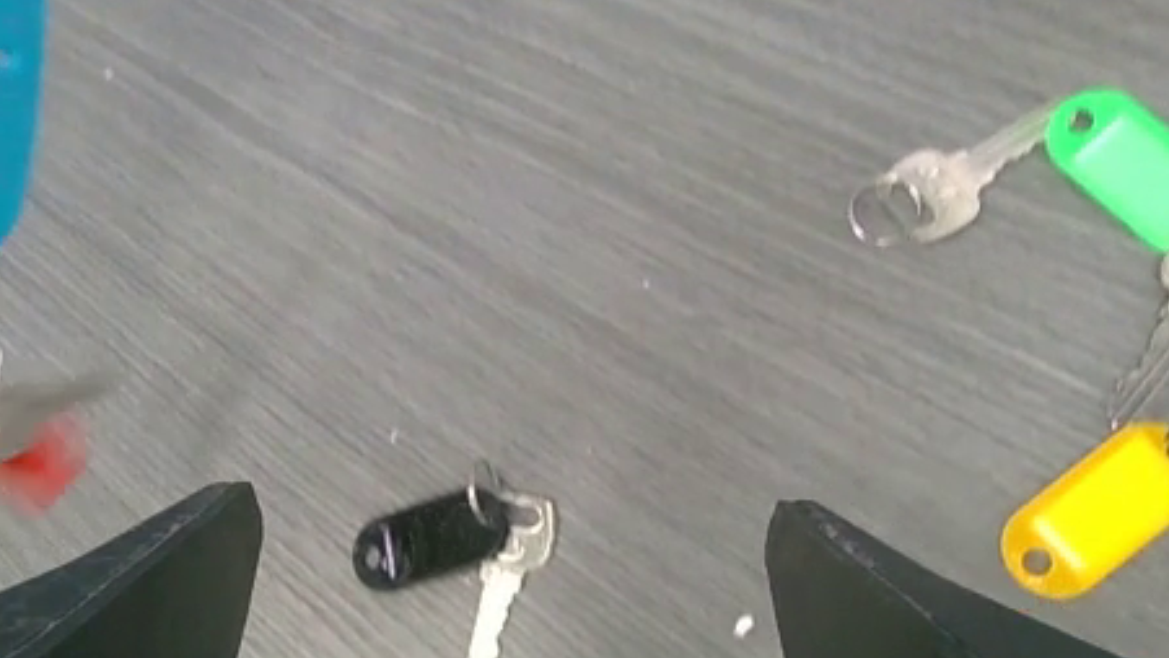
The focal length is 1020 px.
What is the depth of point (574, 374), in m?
0.283
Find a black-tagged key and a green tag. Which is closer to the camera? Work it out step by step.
Black-tagged key: pixel (436, 537), depth ~ 27.9 cm
Green tag: pixel (1110, 143), depth ~ 24.1 cm
Depths: 24.1 < 27.9
Closer to the camera: green tag
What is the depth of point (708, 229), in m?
0.279
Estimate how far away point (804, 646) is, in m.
0.131
